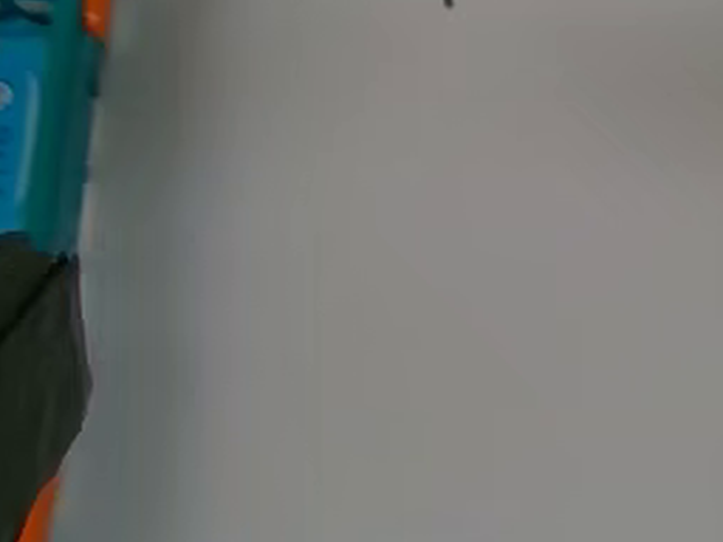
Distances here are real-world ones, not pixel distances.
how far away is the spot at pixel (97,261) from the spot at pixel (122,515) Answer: About 8.7 centimetres, straight-line.
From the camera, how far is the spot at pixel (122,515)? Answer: It's 38.7 centimetres away.
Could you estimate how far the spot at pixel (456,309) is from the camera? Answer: I'd say 39.7 centimetres.
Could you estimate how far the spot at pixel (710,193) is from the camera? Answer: It's about 40.1 centimetres away.
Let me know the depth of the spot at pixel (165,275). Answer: Approximately 40.6 centimetres.
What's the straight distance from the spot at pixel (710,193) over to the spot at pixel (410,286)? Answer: About 11.8 centimetres, straight-line.
